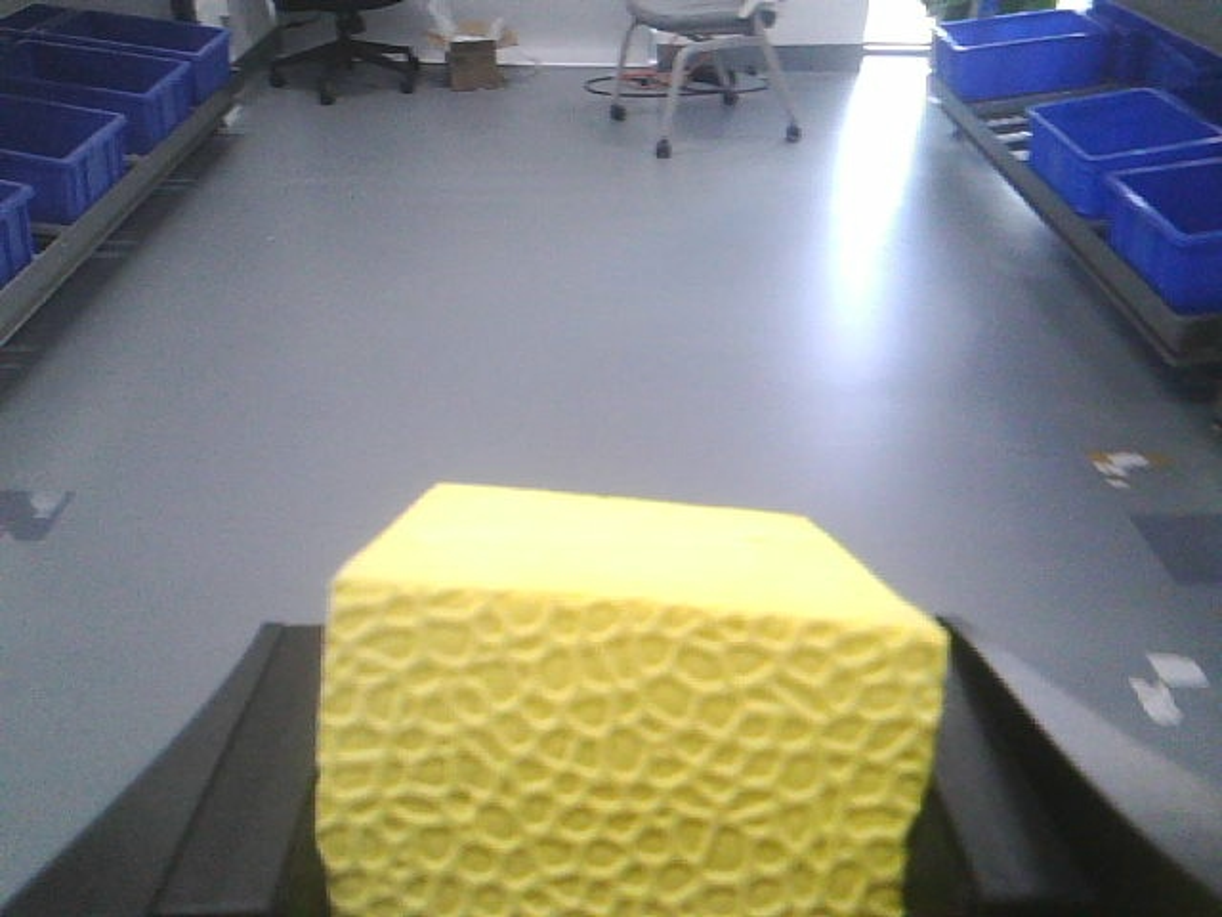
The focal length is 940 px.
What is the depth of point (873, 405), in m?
2.027
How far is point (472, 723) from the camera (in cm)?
8.2
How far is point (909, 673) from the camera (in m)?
0.082
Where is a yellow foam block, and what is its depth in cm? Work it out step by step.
Location: (631, 709)
Endpoints: (319, 700), (942, 700)
Size in pixels = 942 - 319 = 623 px
Actual size ~ 5.4 cm
Depth = focal length * actual size / size in pixels = 940 * 5.4 / 623 = 8.1 cm
